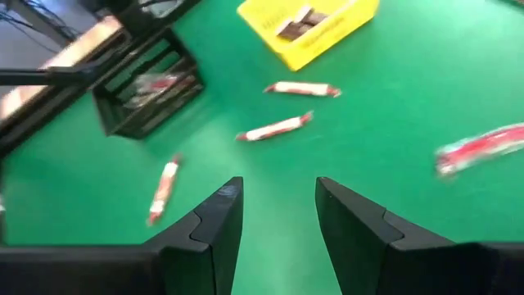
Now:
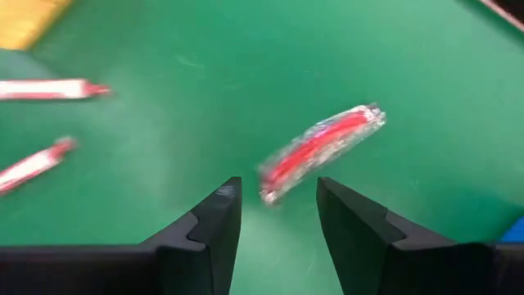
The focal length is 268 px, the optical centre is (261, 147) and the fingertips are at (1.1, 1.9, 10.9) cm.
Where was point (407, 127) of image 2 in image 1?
out of view
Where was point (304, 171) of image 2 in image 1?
[480, 157]
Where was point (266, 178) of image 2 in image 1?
[444, 157]
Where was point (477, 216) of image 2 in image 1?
out of view
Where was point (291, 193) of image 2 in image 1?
[466, 171]
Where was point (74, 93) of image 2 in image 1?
[323, 90]
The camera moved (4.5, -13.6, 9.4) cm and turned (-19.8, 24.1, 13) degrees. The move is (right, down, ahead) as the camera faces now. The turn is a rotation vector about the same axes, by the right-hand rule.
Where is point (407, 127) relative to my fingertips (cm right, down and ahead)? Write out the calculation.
In image 1: out of view, so can't triangulate
Depth by eye ≈ 19.6 cm
Right of the camera = (x - centre x) · depth / focal length = (407 - 261) · 19.6 / 268 = 10.7 cm
Down from the camera = (y - centre y) · depth / focal length = (127 - 147) · 19.6 / 268 = -1.5 cm
Offset = (right, down, depth) - fingertips = (10.7, -1.5, 19.6) - (1.1, 1.9, 10.9) = (9.6, -3.4, 8.7) cm
Is that point where the fingertips would close? no
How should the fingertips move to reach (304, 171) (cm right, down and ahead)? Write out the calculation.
In image 1: (480, 157)
Lens distortion: small
With the camera's turn undone = (480, 157) rotated by (19.8, -24.1, -13) degrees = (329, 37)
Shift in y = 37 - 171 = -134 px
Pixels from centre = 37 - 147 = -110 px
Depth = (focal length · move down - pixels from centre · move ahead) / shift = (268 · (-13.6) - (-110) · 9.4) / (-134) = (-3644.8 - (-1034)) / (-134) = -2610.8 / (-134) = 19.5 cm
Right of the camera = (x - centre x) · depth / focal length = (304 - 261) · 19.5 / 268 = 3.1 cm
Down from the camera = (y - centre y) · depth / focal length = (171 - 147) · 19.5 / 268 = 1.7 cm
Offset = (right, down, depth) - fingertips = (3.1, 1.7, 19.5) - (1.1, 1.9, 10.9) = (2.0, -0.2, 8.6) cm
Is that point where the fingertips would close? no
